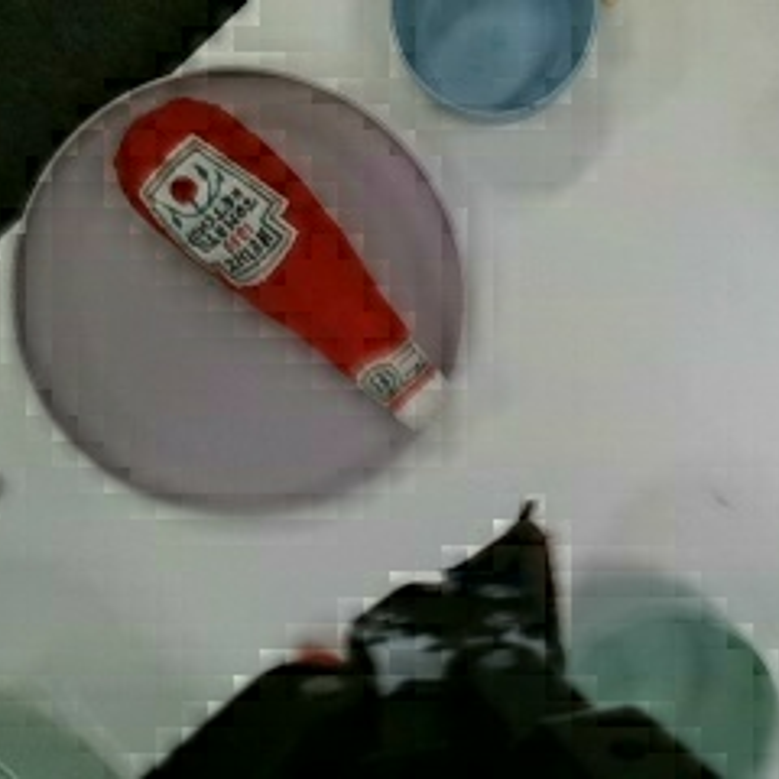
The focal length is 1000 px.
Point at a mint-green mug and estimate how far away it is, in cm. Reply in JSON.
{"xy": [676, 673], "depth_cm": 58.8}
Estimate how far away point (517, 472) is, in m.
0.588
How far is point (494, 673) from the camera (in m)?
0.105
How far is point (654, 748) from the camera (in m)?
0.082
